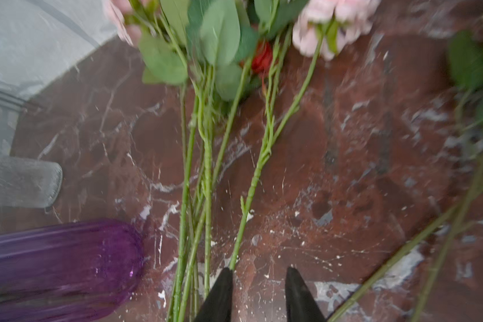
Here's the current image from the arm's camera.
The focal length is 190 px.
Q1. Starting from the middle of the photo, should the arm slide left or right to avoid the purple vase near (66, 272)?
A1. Right

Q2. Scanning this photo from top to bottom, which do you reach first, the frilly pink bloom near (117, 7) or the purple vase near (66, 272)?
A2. The frilly pink bloom

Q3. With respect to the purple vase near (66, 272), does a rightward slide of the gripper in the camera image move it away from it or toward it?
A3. Away from it

